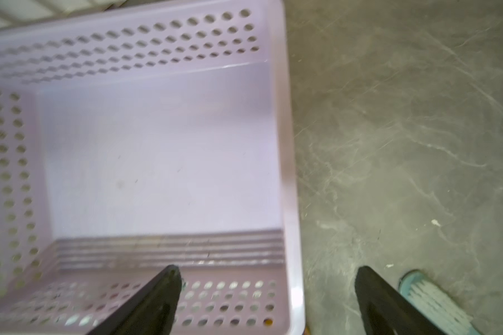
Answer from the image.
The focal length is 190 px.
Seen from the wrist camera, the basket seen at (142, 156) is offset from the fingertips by 160 millimeters to the left.
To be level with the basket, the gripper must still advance 160 millimeters.
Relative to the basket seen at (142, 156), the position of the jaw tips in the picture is lower.
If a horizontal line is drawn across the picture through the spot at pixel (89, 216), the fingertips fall below it.
